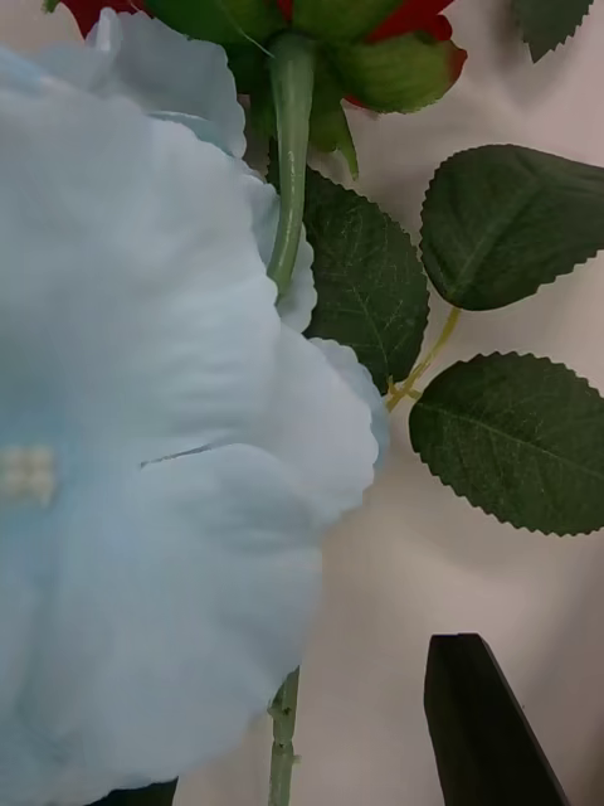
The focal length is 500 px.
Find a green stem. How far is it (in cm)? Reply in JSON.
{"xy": [292, 66], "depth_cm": 9.0}
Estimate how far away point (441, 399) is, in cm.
10.3
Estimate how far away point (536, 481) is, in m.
0.097
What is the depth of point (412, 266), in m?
0.104
